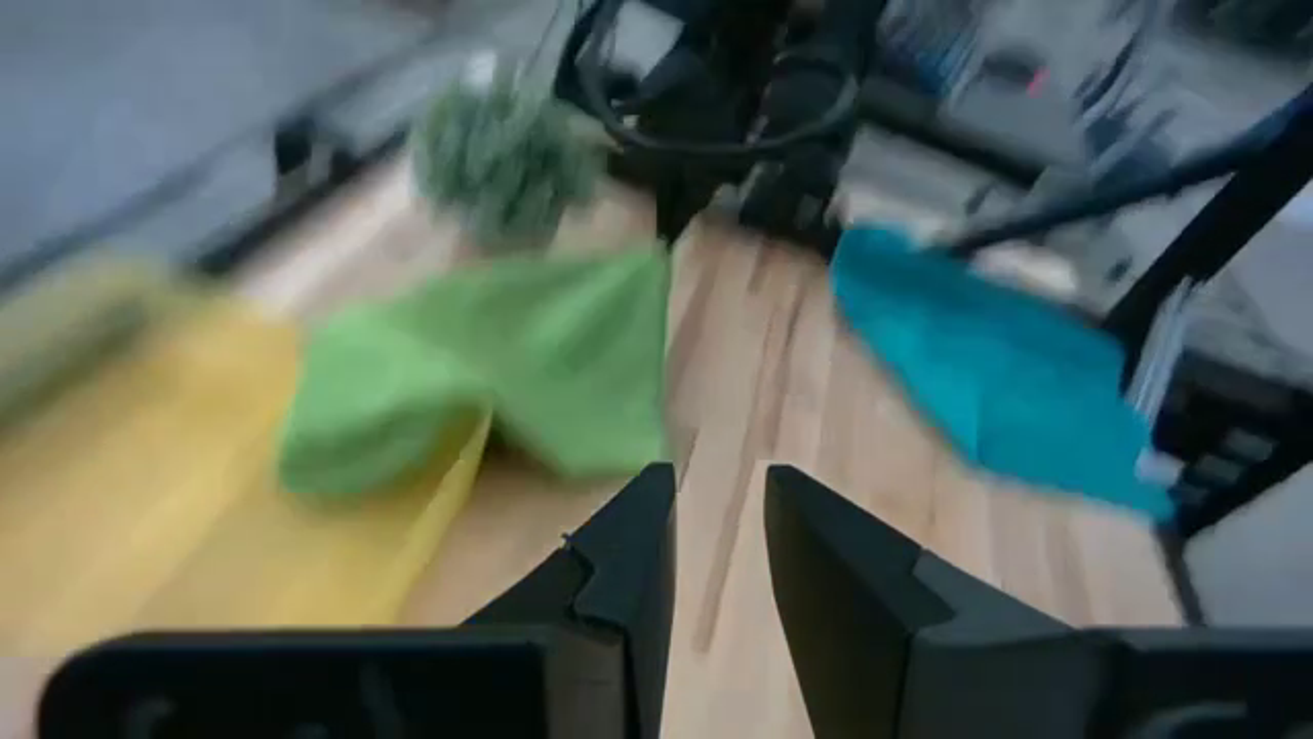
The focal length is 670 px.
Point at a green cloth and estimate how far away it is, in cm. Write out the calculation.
Location: (522, 339)
Edges: (298, 386), (664, 358)
Size in the image = √((664 − 298)² + (386 − 358)²) = 367 px
Actual size ≈ 22.2 cm
Depth = focal length × actual size ÷ size in the image = 670 × 22.2 ÷ 367 = 40.5 cm
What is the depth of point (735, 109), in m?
0.383
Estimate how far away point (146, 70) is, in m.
2.131
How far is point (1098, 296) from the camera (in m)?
0.717
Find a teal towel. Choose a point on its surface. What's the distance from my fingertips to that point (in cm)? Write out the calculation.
Where the fingertips would meet: at (723, 492), depth ≈ 11.0 cm
Teal towel: at (1006, 370), depth ≈ 59.8 cm
Ahead = object depth − fingertip depth = 59.8 − 11.0 = 48.8 cm
Right of the fingertips ≈ 30.1 cm
Down from the fingertips ≈ -2.4 cm
Total distance = √(ahead² + right² + down²) = √(48.8² + 30.1² + (-2.4)²) = 57.4 cm
